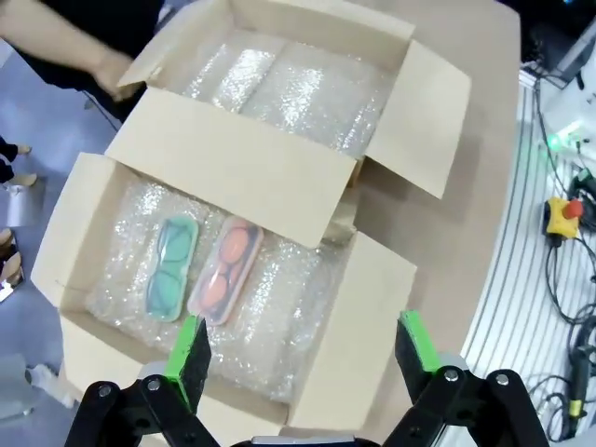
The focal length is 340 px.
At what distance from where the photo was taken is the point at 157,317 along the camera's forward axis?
476 millimetres

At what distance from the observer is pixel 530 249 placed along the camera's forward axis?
0.62 m

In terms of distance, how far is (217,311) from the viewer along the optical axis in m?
0.47

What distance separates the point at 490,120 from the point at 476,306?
13.43 inches

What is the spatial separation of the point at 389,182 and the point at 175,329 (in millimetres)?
399

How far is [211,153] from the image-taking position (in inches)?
17.16

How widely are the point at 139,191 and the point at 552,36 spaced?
8.105 feet

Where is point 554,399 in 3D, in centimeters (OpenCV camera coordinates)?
(57.9, 38.6, 53.0)

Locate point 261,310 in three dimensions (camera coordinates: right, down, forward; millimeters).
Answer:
(-52, 117, 474)

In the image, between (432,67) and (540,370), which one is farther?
(540,370)

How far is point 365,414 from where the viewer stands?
392mm

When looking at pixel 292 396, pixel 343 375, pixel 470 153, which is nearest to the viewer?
pixel 343 375

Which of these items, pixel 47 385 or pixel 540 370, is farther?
pixel 47 385

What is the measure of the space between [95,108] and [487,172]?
198.8 cm

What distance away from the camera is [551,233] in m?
0.61

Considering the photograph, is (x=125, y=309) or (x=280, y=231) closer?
(x=280, y=231)

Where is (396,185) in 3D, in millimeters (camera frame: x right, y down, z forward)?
(155, -67, 513)

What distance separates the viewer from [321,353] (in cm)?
36.3

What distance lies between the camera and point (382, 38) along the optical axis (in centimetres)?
50.1

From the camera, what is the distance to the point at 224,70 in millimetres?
549

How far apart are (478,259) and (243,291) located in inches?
14.41

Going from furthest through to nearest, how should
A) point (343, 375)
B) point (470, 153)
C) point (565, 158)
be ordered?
1. point (565, 158)
2. point (470, 153)
3. point (343, 375)

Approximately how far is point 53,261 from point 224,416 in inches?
13.64
